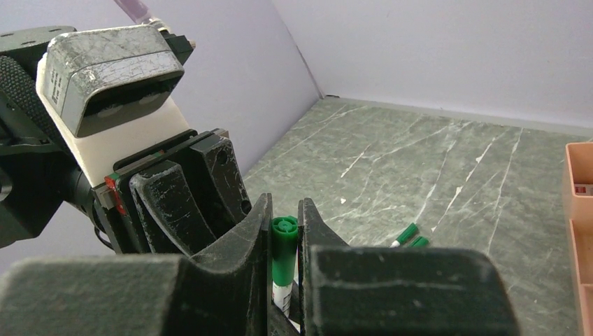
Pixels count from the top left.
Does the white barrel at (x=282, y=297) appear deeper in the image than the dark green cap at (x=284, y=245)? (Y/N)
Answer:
Y.
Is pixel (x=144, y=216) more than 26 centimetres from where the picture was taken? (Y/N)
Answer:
N.
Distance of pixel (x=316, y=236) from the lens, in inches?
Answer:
About 4 inches.
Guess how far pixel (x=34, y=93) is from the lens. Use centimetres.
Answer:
About 16 centimetres.
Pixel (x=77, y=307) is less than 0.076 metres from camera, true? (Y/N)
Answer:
Y.
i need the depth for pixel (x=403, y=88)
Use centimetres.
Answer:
About 70 centimetres.
